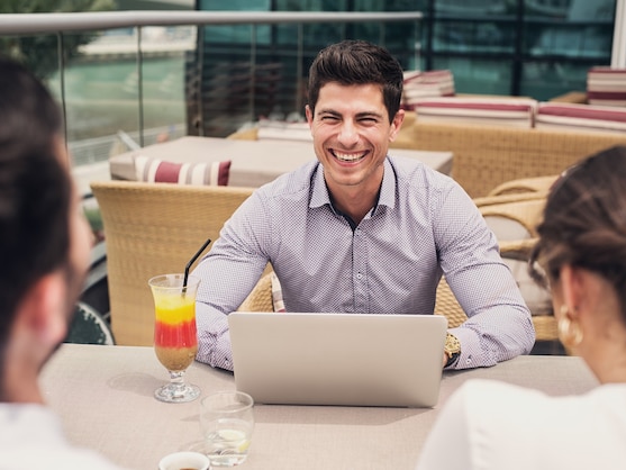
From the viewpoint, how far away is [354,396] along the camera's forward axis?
5.12ft

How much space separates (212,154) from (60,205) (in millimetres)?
3194

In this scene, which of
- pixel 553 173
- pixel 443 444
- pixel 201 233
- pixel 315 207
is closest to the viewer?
pixel 443 444

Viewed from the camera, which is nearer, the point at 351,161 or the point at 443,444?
the point at 443,444

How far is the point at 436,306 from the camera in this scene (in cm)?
250

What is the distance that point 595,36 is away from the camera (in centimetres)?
997

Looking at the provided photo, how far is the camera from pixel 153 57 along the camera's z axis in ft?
14.6

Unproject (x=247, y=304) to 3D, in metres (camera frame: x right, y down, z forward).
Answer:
(-0.16, 0.17, 2.18)

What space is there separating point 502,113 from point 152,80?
193cm

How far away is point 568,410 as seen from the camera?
2.95ft

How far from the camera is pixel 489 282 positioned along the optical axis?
215cm

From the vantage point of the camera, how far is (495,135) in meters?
4.90

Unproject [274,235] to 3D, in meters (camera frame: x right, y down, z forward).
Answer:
(-0.10, 0.00, 2.30)

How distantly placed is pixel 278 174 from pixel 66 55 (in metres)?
1.07

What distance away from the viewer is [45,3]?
18.8m

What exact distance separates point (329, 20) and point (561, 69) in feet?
13.9

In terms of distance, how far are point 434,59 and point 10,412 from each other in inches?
402

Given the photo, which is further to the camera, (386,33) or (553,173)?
(386,33)

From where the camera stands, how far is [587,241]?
97cm

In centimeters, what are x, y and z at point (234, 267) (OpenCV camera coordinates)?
(-20, 8, 221)

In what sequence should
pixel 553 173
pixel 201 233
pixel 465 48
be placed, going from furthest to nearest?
pixel 465 48
pixel 553 173
pixel 201 233

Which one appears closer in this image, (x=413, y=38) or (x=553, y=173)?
(x=553, y=173)

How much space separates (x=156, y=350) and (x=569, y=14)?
9455 millimetres
